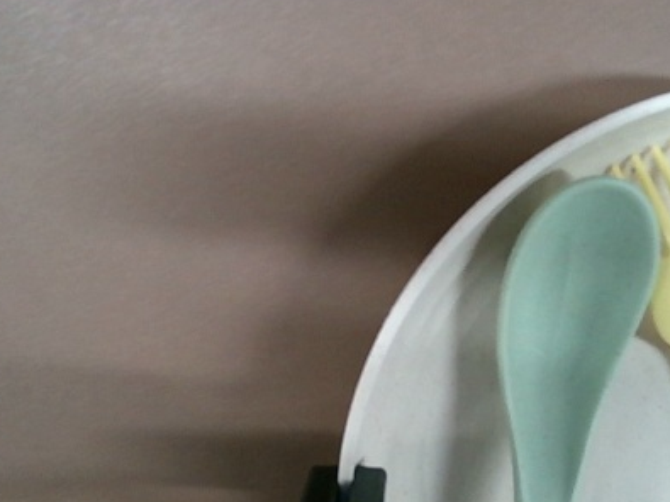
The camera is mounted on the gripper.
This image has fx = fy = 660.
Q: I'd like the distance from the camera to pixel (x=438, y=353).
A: The depth is 16.3 cm.
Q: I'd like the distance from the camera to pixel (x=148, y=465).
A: The depth is 17.7 cm.
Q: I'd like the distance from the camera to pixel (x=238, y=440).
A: The depth is 17.8 cm.
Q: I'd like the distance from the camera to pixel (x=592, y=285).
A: The depth is 14.6 cm.
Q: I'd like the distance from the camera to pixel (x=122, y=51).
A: The depth is 15.5 cm.
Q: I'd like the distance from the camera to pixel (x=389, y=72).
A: The depth is 15.9 cm.
